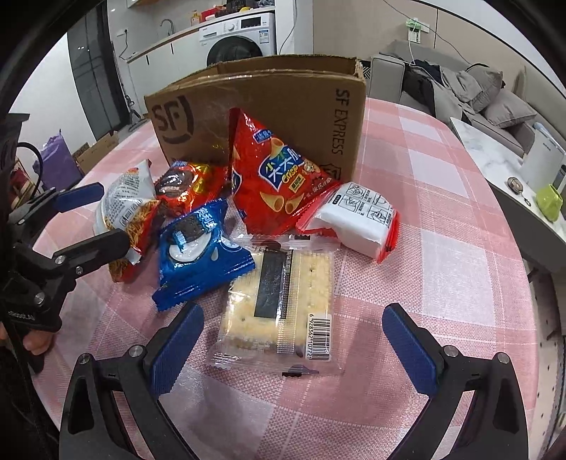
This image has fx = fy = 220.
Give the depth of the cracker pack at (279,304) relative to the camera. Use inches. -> roughly 5in
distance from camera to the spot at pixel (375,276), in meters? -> roughly 0.14m
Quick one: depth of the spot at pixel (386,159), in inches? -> roughly 9in
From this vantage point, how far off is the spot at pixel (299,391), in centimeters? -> roughly 10cm
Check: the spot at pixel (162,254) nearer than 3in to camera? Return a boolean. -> false
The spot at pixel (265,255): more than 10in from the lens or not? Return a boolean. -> false
